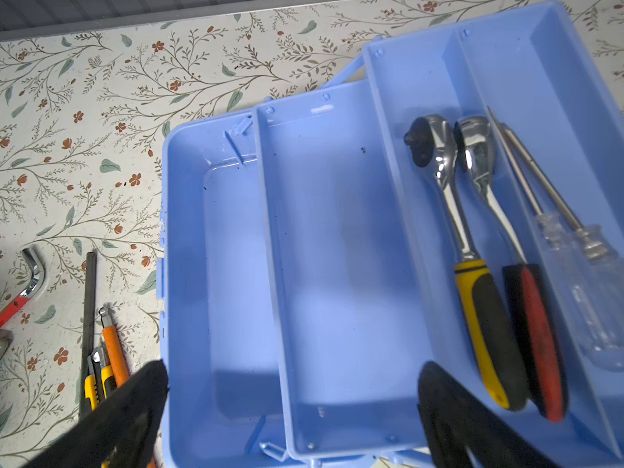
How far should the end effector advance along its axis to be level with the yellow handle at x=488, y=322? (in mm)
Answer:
34
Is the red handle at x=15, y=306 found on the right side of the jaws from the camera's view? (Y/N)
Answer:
N.
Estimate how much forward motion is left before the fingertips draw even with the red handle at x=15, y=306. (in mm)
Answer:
175
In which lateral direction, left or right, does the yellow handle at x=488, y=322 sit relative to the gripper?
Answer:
right
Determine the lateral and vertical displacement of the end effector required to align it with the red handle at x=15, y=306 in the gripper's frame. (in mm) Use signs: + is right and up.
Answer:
(-316, -127)
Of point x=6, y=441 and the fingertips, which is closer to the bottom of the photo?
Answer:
Point x=6, y=441.
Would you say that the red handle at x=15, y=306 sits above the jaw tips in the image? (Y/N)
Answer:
Y.
